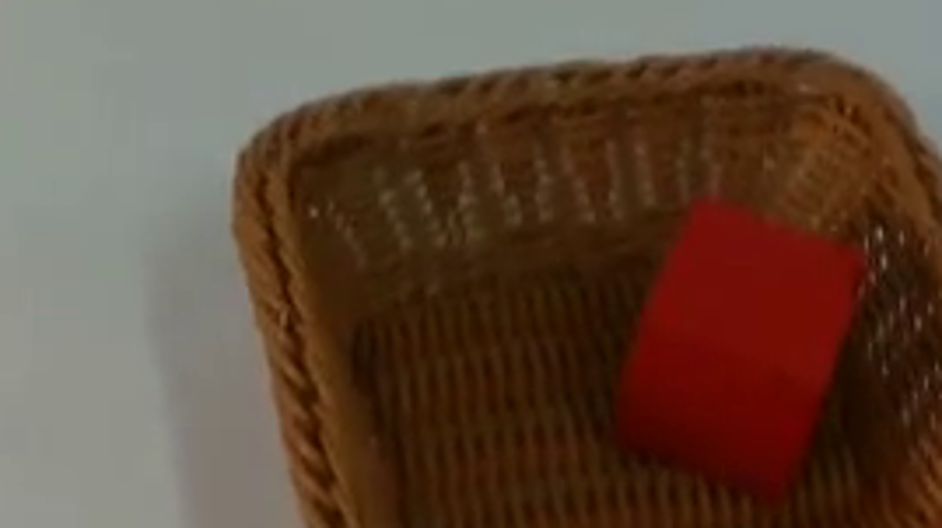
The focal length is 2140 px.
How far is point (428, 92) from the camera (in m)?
0.588
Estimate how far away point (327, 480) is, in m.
0.501
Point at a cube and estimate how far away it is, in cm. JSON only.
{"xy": [747, 312], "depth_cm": 53.3}
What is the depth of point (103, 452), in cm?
58.0
